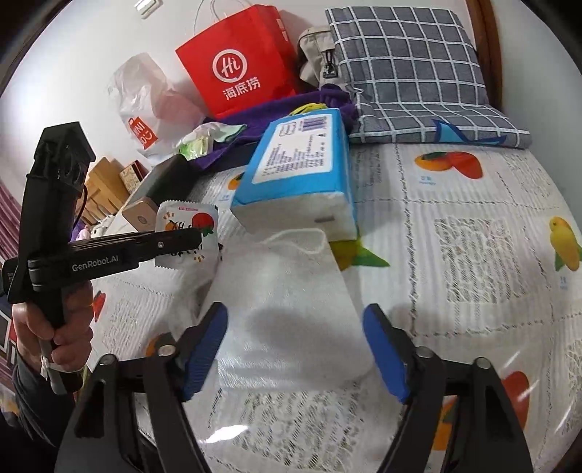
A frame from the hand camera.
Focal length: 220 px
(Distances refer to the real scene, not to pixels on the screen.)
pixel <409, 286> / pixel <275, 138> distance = 18 centimetres
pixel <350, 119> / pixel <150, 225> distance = 32 centimetres
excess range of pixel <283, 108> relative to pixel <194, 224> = 22 centimetres
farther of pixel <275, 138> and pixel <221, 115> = Pixel <221, 115>
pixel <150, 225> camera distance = 28 centimetres
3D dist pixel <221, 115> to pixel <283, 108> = 17 centimetres
